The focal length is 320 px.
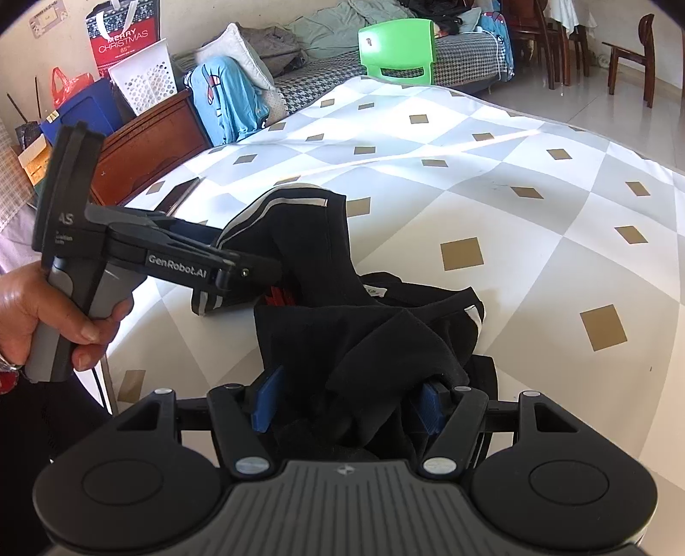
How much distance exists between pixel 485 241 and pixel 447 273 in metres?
0.065

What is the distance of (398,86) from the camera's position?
2.634 feet

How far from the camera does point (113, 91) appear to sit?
0.671 metres

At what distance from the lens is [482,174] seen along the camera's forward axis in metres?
0.452

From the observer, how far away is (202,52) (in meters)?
0.749

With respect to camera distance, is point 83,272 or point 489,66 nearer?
point 83,272

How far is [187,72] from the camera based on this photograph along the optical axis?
2.906ft

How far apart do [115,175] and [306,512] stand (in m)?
1.158

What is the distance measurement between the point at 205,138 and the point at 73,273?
3.393 ft

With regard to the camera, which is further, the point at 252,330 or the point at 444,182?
the point at 444,182

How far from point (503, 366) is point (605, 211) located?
1.054ft

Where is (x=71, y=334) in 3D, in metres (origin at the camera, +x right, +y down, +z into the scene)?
(-0.181, 0.025, 0.152)

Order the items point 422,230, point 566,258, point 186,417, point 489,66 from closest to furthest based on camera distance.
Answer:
point 186,417
point 566,258
point 422,230
point 489,66

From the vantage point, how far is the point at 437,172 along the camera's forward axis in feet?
1.501

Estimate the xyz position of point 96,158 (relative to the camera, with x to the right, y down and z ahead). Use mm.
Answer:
(-135, -75, 122)

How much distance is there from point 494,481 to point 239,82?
3.108 ft

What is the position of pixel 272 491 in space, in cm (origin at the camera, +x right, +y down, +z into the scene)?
(-1.3, 3.5, 4.8)

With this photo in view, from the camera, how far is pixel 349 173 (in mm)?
493

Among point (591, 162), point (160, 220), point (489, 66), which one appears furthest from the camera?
point (489, 66)

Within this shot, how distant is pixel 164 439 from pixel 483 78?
1884 mm

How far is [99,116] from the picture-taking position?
0.672 m

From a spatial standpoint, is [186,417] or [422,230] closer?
[186,417]

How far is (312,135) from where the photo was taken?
0.716 m
